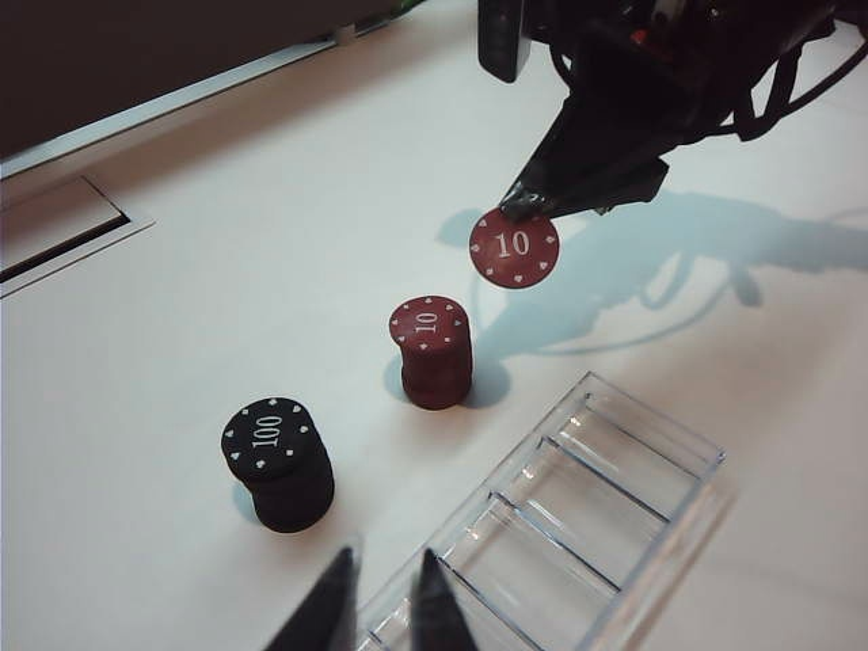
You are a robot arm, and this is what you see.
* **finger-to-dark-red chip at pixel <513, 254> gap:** 0.18 m
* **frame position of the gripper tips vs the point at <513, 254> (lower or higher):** lower
